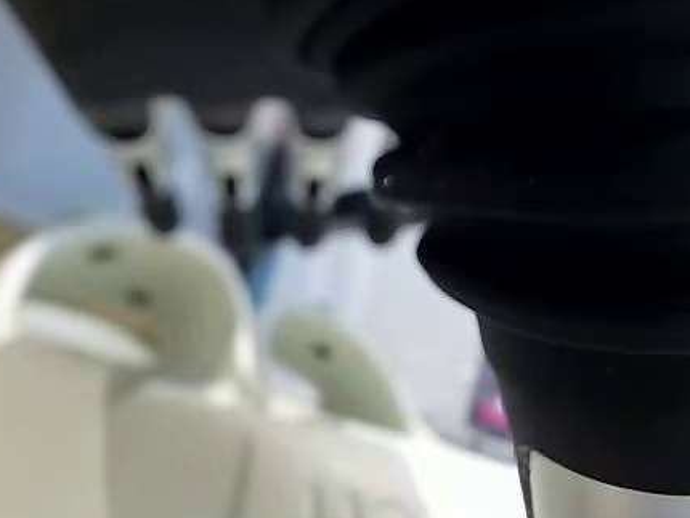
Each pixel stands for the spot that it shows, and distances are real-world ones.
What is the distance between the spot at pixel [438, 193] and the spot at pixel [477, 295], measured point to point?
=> 1.6 centimeters
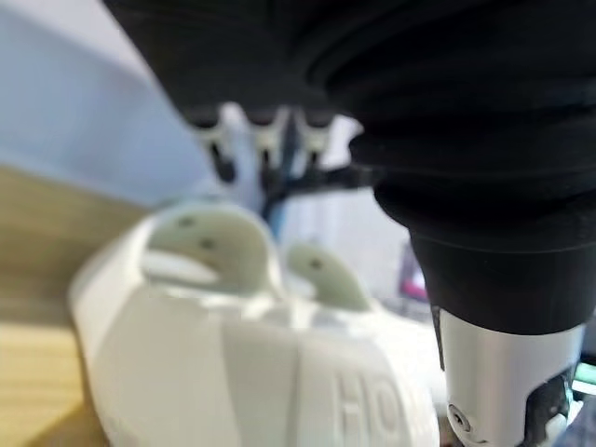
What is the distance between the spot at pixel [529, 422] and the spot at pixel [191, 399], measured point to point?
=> 10.1 centimeters
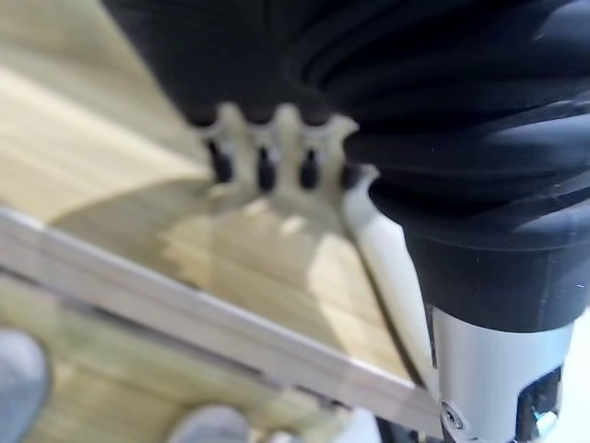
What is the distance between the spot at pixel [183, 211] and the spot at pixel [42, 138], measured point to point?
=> 8.6 centimeters
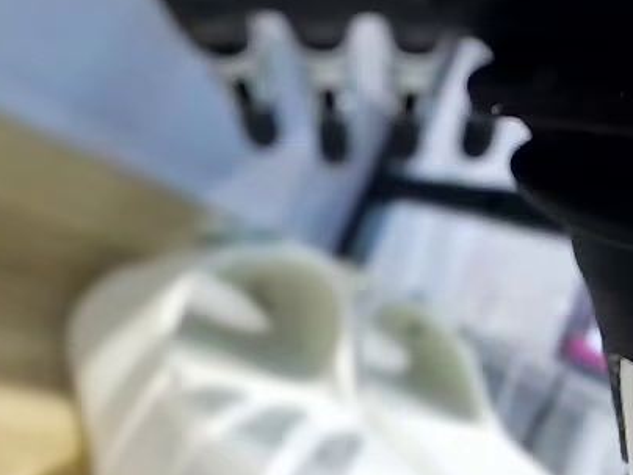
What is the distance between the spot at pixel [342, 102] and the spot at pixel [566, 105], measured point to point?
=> 9.8 centimeters
